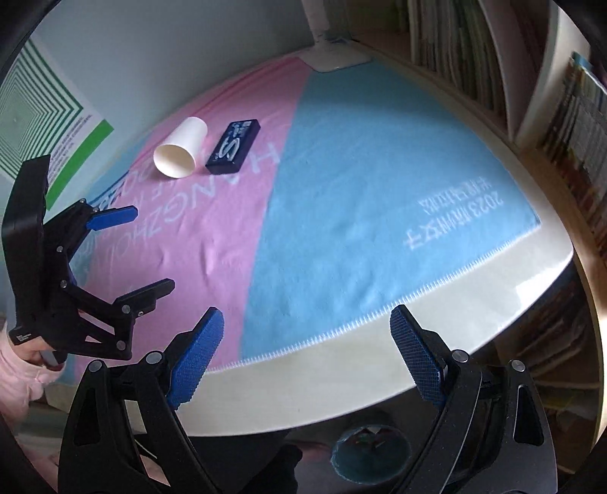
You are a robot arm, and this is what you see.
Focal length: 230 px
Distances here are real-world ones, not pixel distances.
* **line length the point at (x=219, y=91) to the point at (x=320, y=229):** 45.1 centimeters.
* **the point at (x=219, y=91) range from camera:** 42.3 centimeters.
* **shallower of the point at (x=112, y=256) and the point at (x=398, y=132):** The point at (x=398, y=132).
* **the point at (x=248, y=352) z-depth:** 19.4 centimeters.
